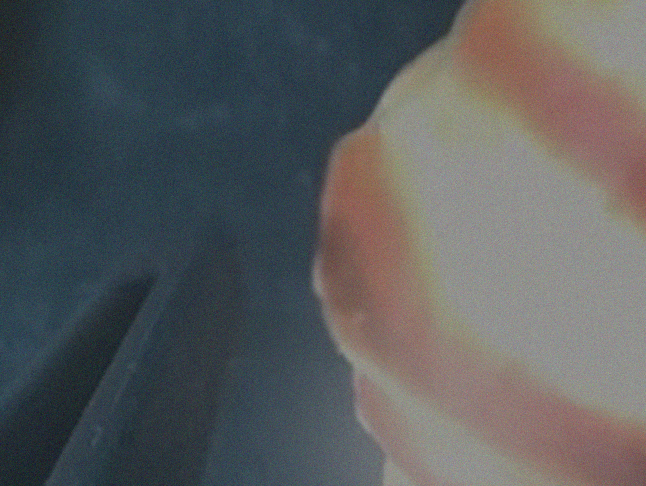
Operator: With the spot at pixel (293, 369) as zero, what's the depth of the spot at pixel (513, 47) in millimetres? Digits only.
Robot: -65
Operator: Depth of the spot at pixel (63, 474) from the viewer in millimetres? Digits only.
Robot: 94
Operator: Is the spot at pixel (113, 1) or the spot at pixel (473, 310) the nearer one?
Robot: spot at pixel (473, 310)
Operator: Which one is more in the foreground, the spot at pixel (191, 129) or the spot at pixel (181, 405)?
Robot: spot at pixel (181, 405)
